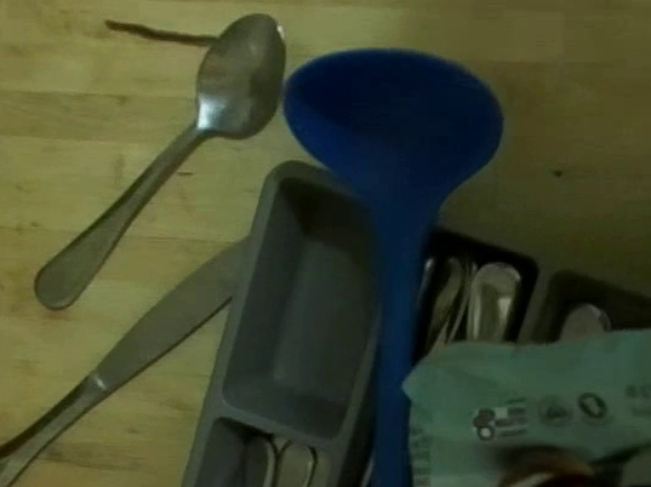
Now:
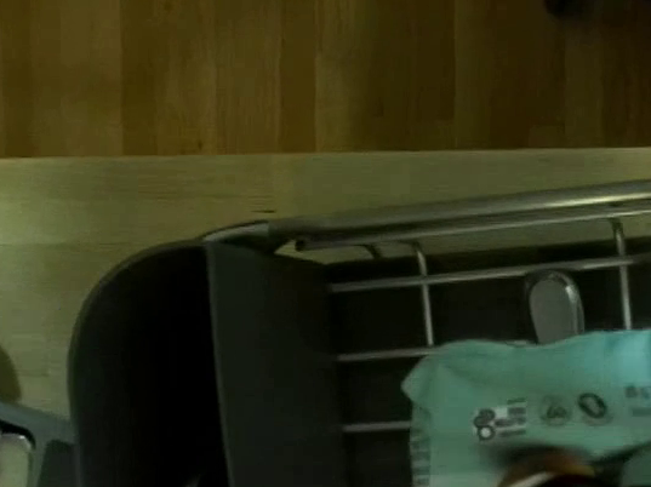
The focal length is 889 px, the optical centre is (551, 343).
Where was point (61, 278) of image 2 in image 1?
[517, 100]
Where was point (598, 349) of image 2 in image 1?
moved
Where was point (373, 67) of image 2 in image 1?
out of view
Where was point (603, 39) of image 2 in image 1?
out of view
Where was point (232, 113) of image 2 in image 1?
out of view
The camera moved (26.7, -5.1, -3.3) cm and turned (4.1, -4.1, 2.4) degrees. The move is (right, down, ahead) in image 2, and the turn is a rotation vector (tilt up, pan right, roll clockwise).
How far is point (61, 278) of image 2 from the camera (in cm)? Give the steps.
Match in image 1: (517, 100)
Lens distortion: small
Corrected for the turn = (517, 100) rotated by (-4.1, 4.1, -2.4) degrees = (572, 168)
Parallax in x = 572 - 61 = 511 px
Pixels from centre = 572 - 551 = 21 px
Depth = (focal length * move right - pixels from centre * move ahead) / parallax = (889 * 26.7 - 21 * (-3.3)) / 511 = (23736.3 - (-69.3)) / 511 = 23805.6 / 511 = 46.6 cm
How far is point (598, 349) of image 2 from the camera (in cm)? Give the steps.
Match in image 1: it moved, so can't triangulate
Depth: about 17.1 cm
